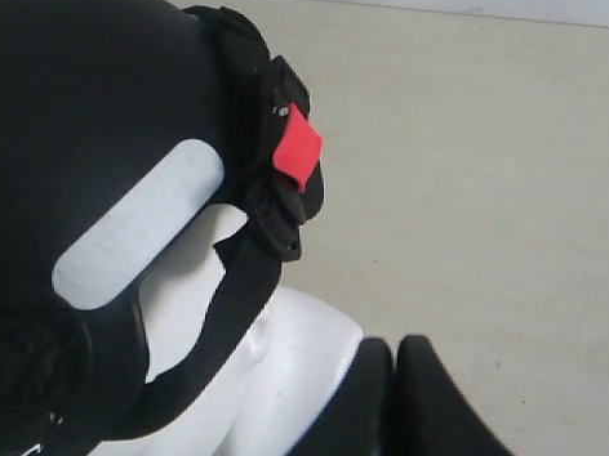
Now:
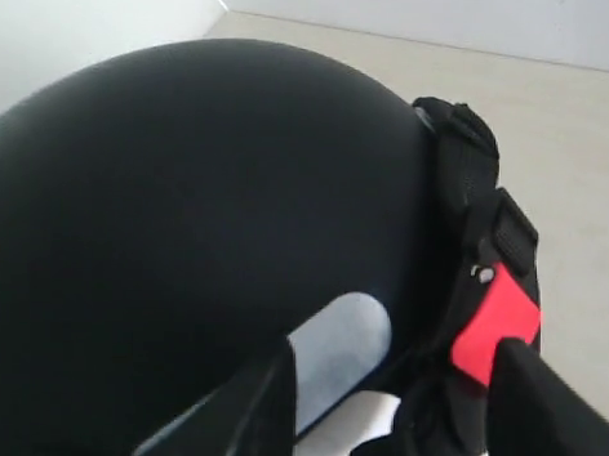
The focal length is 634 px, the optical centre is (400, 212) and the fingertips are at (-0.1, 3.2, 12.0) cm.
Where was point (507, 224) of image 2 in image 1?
[288, 81]
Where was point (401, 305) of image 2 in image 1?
[225, 147]
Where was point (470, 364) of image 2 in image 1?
[287, 167]
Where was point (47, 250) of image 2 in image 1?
out of view
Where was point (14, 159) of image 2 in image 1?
out of view
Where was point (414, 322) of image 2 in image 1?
[237, 156]
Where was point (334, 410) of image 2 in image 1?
[196, 219]
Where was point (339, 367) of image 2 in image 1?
[194, 188]
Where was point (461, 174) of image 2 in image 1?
[245, 52]
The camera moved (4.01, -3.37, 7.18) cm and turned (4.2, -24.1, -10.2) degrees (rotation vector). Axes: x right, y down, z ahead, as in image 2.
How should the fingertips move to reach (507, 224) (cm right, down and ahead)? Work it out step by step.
Match in image 1: (288, 81)
Lens distortion: small
Without the rotation = (288, 81) rotated by (-4.2, 24.1, 10.2) degrees = (579, 133)
Parallax in y = 133 - 224 = -91 px
Pixels from centre = 133 - 212 = -79 px
Depth = (focal length · move down - pixels from centre · move ahead) / parallax = (634 · (-3.37) - (-79) · 7.18) / (-91) = (-2136.58 - (-567.22)) / (-91) = -1569.36 / (-91) = 17.2 cm
Right of the camera = (x - centre x) · depth / focal length = (507 - 400) · 17.2 / 634 = 2.9 cm
Down from the camera = (y - centre y) · depth / focal length = (224 - 212) · 17.2 / 634 = 0.3 cm
From the fingertips = (right, down, depth) - fingertips = (2.9, 0.3, 17.2) - (-0.1, 3.2, 12.0) = (3.0, -2.9, 5.2) cm
Would the fingertips close on that exact spot? no
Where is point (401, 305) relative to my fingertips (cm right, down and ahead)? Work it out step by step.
Match in image 1: (225, 147)
Lens distortion: small
Without the rotation = (225, 147) rotated by (-4.2, 24.1, 10.2) degrees = (505, 190)
Parallax in y = 190 - 305 = -115 px
Pixels from centre = 190 - 212 = -22 px
Depth = (focal length · move down - pixels from centre · move ahead) / parallax = (634 · (-3.37) - (-22) · 7.18) / (-115) = (-2136.58 - (-157.96)) / (-115) = -1978.62 / (-115) = 17.2 cm
Right of the camera = (x - centre x) · depth / focal length = (401 - 400) · 17.2 / 634 = 0.0 cm
Down from the camera = (y - centre y) · depth / focal length = (305 - 212) · 17.2 / 634 = 2.5 cm
From the fingertips = (right, down, depth) - fingertips = (0.0, 2.5, 17.2) - (-0.1, 3.2, 12.0) = (0.1, -0.7, 5.2) cm
Would the fingertips close on that exact spot? no
